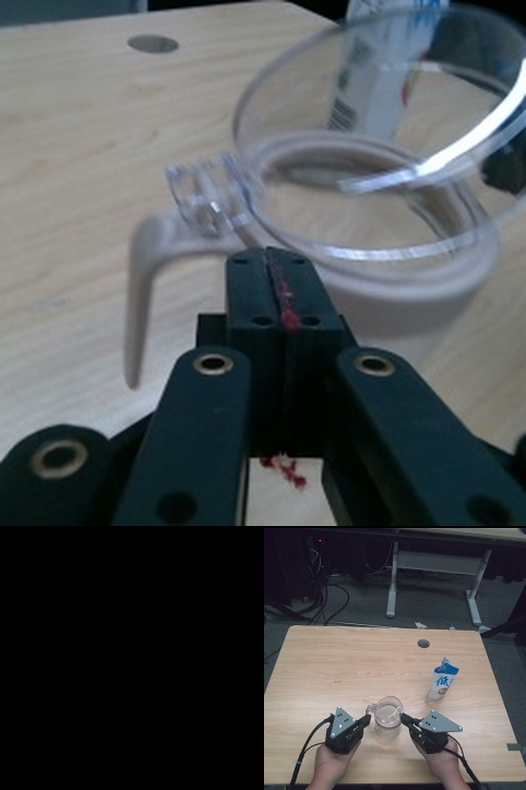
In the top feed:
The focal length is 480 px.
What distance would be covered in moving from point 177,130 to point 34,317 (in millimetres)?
187

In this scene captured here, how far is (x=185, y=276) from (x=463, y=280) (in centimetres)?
14.3

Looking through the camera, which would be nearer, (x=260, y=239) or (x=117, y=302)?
(x=260, y=239)

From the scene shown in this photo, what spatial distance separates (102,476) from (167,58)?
444mm

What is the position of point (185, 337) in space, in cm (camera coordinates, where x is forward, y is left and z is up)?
(21.0, 3.4, -3.3)

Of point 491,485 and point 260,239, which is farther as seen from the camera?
point 260,239

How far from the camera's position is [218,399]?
6.4cm

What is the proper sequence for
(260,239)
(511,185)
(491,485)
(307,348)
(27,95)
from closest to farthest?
1. (491,485)
2. (307,348)
3. (260,239)
4. (511,185)
5. (27,95)

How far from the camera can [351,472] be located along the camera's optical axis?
0.07 m

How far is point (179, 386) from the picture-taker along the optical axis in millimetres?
66

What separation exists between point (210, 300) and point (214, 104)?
21.1cm

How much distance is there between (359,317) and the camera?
0.12 m

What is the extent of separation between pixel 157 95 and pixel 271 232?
0.30 meters

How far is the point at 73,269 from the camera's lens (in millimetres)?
227

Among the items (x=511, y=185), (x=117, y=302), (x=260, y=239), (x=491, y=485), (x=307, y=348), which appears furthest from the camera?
(x=117, y=302)

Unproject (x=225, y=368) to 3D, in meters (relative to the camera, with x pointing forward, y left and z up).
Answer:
(0.071, 0.006, -0.016)

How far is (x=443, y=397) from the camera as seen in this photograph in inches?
8.33

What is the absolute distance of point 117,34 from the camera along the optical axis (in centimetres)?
46.2

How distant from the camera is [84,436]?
58 millimetres

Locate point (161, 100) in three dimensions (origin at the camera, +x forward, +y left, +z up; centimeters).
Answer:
(37.3, 8.1, 12.9)

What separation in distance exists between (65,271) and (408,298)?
6.66 inches

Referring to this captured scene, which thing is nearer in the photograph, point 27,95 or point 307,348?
point 307,348

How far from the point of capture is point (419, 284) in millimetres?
120
